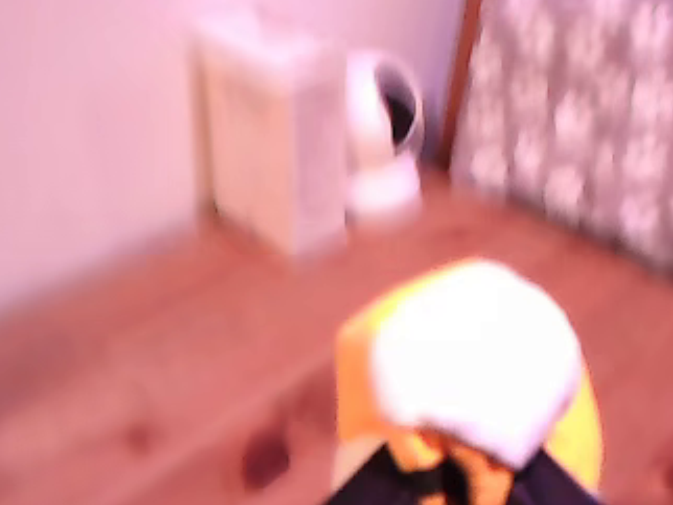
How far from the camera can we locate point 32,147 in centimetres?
58.2

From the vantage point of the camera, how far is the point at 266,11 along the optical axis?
0.637m

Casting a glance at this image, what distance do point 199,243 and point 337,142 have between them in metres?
0.117

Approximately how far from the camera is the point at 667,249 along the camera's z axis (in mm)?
671

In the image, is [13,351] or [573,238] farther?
[573,238]

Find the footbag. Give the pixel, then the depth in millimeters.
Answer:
[473,368], 105 millimeters

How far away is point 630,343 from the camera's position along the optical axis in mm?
570

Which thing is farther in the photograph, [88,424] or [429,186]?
[429,186]

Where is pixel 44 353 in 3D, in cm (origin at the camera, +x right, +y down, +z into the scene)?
(-16.7, 5.8, 56.5)

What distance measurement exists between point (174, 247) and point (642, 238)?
0.337 meters

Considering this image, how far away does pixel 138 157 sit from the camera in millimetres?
640

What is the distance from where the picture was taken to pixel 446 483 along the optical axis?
0.106 metres

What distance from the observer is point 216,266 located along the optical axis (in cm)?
63.0

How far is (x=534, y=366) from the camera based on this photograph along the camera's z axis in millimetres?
108

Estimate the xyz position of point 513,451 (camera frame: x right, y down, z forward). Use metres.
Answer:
(0.019, 0.022, 0.102)

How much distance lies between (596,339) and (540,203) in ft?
0.554

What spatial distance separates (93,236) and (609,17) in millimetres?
387
